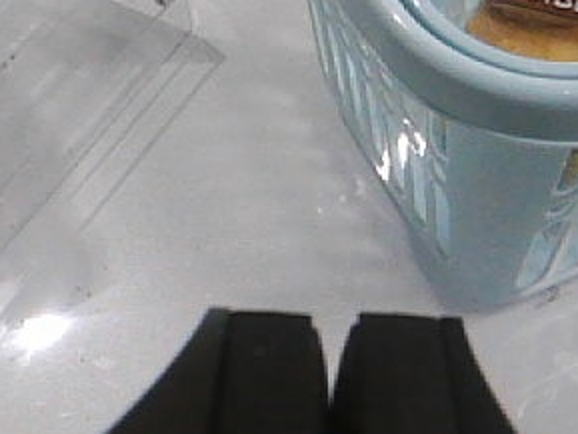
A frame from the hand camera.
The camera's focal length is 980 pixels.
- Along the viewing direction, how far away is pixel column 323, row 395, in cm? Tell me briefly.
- The distance between the lens and pixel column 323, row 395 is 9.9 cm.
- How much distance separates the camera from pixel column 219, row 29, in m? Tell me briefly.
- The camera is separated from pixel column 219, row 29 by 0.531 m.
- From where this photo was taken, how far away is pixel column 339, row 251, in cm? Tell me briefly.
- From where the picture was taken, pixel column 339, row 251 is about 44.9 cm away.
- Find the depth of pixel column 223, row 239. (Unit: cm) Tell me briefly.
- In camera coordinates, pixel column 223, row 239 has a depth of 45.8 cm.
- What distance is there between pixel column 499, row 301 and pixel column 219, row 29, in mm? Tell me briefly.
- Pixel column 499, row 301 and pixel column 219, row 29 are 221 mm apart.
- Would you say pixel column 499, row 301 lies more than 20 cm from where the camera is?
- yes
